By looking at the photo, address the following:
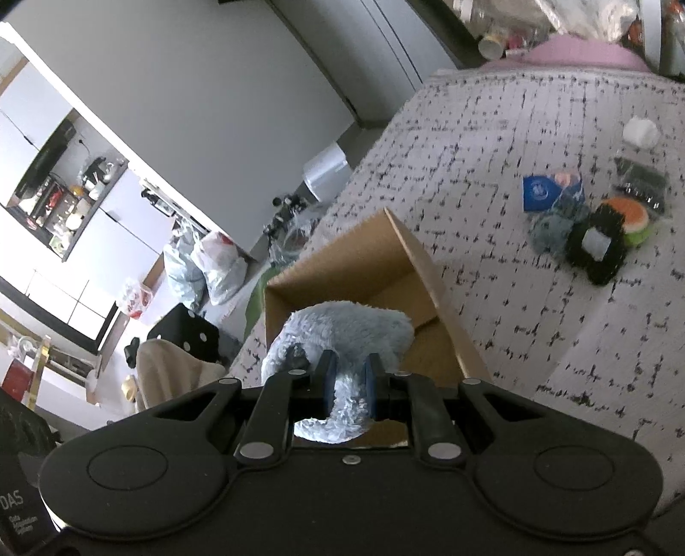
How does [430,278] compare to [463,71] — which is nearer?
[430,278]

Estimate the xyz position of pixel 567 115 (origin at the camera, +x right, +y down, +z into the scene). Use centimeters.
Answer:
(29.6, -22.8, 32.0)

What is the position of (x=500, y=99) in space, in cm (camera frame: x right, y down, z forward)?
(23.5, -28.8, 40.6)

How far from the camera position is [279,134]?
1307mm

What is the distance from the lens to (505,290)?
0.898 feet

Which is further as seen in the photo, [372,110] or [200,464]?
[372,110]

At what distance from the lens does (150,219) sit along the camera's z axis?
1.98 m

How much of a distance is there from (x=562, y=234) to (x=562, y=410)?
0.16m

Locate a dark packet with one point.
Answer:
[642,179]

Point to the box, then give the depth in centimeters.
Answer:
(364, 252), 31.3 centimeters

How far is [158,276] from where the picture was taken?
2095 mm

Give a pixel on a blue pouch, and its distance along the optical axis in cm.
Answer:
[539,192], 28.1 cm

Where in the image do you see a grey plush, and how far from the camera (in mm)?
[552, 226], 256 mm

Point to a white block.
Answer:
(640, 132)

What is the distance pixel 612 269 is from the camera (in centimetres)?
20.1

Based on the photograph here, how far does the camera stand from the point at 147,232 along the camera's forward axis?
6.563ft

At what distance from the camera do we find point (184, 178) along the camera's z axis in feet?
3.57

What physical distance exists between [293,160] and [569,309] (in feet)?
4.56

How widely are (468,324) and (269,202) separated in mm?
1264

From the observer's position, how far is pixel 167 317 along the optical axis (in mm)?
1156

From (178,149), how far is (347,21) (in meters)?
0.86

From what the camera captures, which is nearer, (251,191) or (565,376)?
(565,376)
